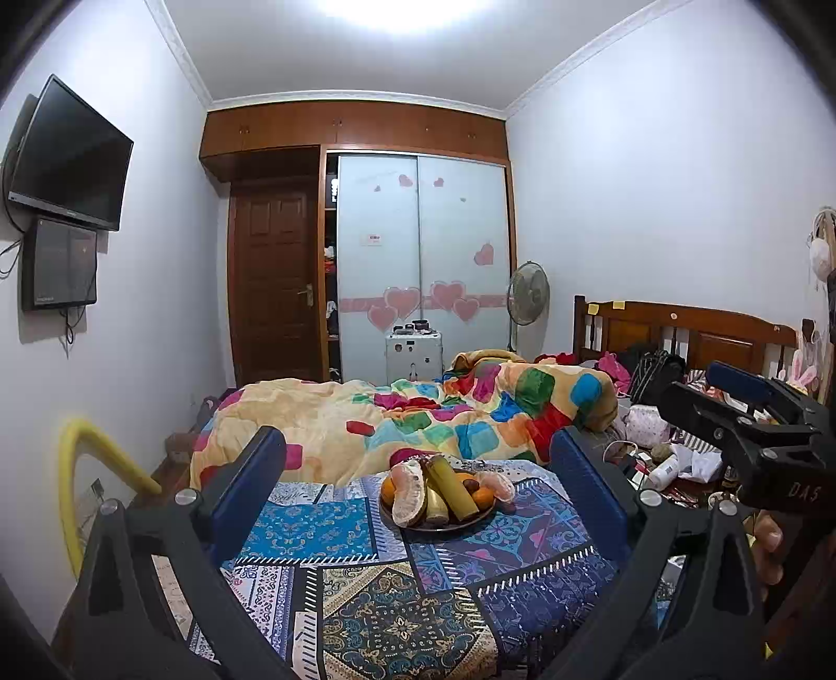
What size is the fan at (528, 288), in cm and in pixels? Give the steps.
Physical size ≈ 42.2 cm
Edges: (528, 261), (528, 324)
Size in the image = 324 − 261 = 63 px
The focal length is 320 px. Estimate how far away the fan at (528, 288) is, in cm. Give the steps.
Depth = focal length × physical size / size in the image = 320 × 42.2 / 63 = 214.3 cm
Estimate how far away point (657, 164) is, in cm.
108.8
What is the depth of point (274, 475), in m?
0.102
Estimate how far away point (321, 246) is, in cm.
214.3
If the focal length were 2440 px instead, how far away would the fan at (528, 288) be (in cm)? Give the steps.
Depth = focal length × physical size / size in the image = 2440 × 42.2 / 63 = 1634.4 cm
